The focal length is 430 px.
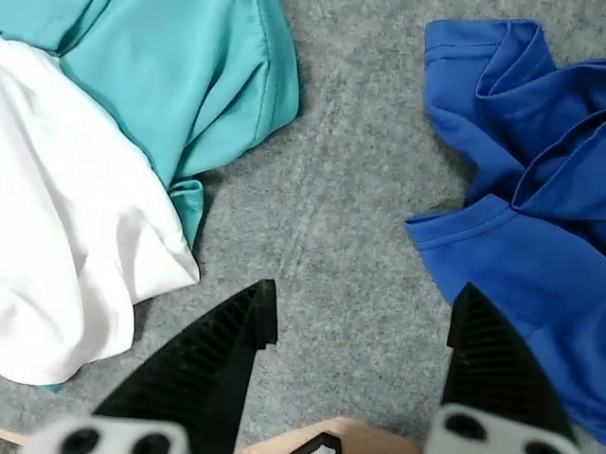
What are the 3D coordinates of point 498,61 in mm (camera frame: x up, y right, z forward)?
(83, 106, 220)

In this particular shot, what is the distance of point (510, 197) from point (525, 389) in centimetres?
17.9

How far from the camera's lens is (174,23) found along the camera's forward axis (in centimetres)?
21.1

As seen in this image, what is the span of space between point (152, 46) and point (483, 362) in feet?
0.664

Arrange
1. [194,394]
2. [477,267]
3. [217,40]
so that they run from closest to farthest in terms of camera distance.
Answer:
1. [194,394]
2. [217,40]
3. [477,267]

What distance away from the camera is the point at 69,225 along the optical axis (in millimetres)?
239

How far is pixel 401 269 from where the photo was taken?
262 millimetres

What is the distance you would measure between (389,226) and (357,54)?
0.326 ft

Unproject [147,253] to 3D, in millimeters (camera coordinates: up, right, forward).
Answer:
(-18, -86, 257)

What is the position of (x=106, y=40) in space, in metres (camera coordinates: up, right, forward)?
(0.093, -0.094, 0.219)

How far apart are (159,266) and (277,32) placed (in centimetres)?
14.8

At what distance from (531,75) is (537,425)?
203mm

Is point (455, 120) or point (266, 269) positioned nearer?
point (455, 120)

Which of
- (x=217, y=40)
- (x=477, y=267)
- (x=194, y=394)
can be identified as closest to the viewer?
(x=194, y=394)

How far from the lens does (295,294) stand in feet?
0.890

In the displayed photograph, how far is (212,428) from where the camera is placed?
0.082 metres

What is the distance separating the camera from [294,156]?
0.827 feet

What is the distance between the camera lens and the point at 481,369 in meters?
0.090

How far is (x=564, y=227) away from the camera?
0.237m

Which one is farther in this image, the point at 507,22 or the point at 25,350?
the point at 25,350

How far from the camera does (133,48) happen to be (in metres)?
0.217

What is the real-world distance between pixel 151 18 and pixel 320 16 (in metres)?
0.089

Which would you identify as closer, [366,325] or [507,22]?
[507,22]
